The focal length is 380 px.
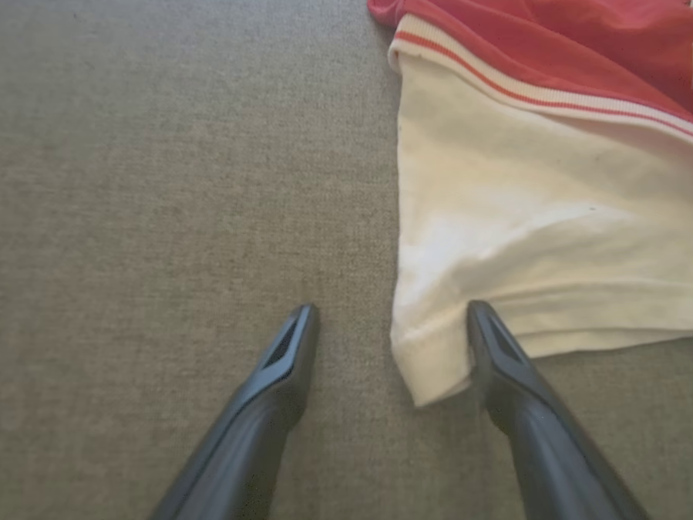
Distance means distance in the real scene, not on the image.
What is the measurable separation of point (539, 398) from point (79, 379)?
0.338ft

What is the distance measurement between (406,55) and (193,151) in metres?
0.078

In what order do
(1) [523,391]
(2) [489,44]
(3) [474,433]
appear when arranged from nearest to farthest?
(1) [523,391] → (3) [474,433] → (2) [489,44]

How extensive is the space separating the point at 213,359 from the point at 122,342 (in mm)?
22

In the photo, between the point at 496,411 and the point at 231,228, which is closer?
the point at 496,411

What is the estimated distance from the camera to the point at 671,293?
10.8cm

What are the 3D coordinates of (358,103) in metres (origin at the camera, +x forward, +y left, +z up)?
(0.142, -0.005, 0.057)

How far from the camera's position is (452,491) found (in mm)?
90

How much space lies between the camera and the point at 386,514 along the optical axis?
87mm

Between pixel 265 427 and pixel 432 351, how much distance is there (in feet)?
0.146

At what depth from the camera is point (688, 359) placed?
0.109 metres

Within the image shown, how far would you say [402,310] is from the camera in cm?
9.9

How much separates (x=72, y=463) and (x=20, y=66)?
0.130m

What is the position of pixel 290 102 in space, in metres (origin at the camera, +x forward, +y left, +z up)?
(0.139, 0.019, 0.055)

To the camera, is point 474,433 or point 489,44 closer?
point 474,433

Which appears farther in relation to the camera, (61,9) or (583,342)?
(61,9)

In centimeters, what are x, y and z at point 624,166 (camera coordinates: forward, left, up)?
(12.3, -9.8, 3.4)

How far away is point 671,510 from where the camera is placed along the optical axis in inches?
3.61

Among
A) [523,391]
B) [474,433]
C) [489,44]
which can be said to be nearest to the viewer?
[523,391]

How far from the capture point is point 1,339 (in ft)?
0.313

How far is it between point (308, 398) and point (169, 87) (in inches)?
4.48

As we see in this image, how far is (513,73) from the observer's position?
5.58 inches

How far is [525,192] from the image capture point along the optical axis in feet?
0.394
